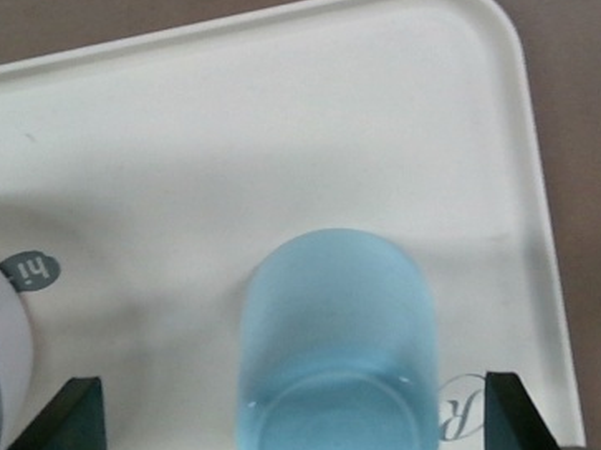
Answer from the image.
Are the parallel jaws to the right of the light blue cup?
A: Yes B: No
B
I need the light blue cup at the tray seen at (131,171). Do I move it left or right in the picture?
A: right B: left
B
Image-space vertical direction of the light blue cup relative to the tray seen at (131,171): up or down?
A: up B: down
B
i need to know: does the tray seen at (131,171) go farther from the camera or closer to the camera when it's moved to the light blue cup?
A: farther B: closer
B
